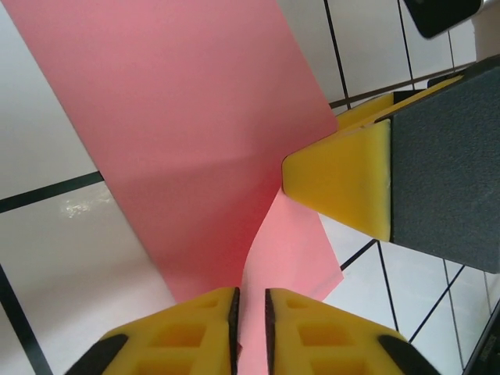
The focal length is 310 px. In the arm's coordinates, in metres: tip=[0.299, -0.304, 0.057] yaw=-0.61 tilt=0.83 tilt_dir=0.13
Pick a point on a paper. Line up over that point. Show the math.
Paper: at (196, 133)
Where the gripper would land: (181, 275)
Gap right in the image: about 0.006 m
Gap up in the image: about 0.061 m
Image right, in the arm's axes = (cos(yaw), sin(yaw)) = (cos(-0.61), sin(-0.61)) = (0.820, -0.573)
Image up, in the arm's axes = (-sin(yaw), cos(yaw)) = (0.573, 0.820)
Move = gap right * image right + gap up * image up = 0.006 * (0.820, -0.573) + 0.061 * (0.573, 0.820) = (0.040, 0.047) m
New position = tip + move = (0.299, -0.304) + (0.040, 0.047) = (0.339, -0.257) m
Length of the move = sqrt(0.040^2 + 0.047^2) = 0.062 m
Already lined up (within 0.02 m)? 0.062 >= 0.02, so no
